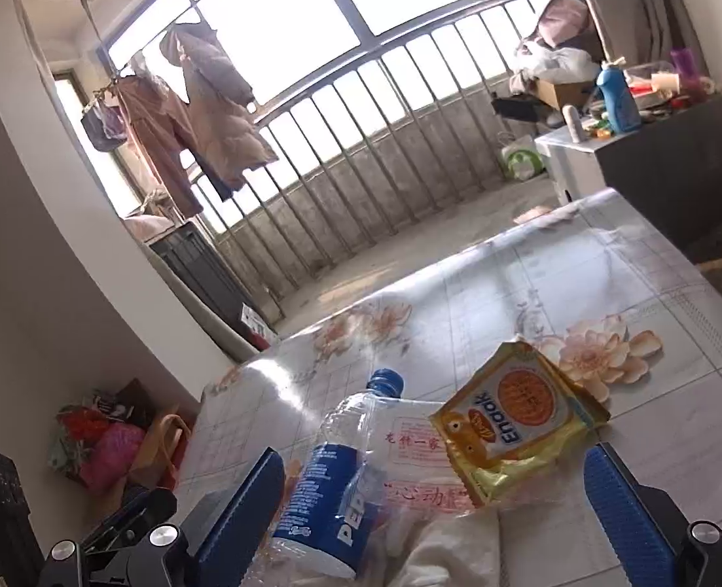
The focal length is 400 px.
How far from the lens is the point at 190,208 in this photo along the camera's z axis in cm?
181.4

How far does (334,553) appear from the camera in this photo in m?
0.206

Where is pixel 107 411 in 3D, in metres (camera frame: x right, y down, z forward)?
(-0.929, 0.372, 1.183)

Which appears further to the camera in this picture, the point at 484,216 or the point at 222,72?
the point at 484,216

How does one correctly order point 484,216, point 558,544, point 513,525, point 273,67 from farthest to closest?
point 273,67, point 484,216, point 513,525, point 558,544

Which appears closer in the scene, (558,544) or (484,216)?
(558,544)

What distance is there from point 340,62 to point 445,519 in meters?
2.317

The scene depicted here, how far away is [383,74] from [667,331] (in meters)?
2.159

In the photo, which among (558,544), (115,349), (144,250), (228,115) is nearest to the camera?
(558,544)

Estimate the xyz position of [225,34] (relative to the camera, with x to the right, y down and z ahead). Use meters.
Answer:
(-0.924, -1.624, 2.043)

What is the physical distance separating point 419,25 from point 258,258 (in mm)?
1718

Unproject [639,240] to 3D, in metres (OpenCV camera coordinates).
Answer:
(0.278, -0.063, 0.337)

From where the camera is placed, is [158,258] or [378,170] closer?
[158,258]

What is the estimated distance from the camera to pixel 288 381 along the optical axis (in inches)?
20.72

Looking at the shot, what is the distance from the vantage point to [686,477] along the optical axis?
148 mm

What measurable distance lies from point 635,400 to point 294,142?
2.313 metres

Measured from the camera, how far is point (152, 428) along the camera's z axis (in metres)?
1.170

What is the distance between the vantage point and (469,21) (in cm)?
178.0

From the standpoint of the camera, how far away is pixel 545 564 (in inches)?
6.47

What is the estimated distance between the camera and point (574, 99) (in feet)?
4.092

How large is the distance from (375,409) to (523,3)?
7.690 feet

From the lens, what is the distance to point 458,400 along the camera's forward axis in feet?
0.835

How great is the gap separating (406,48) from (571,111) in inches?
55.12
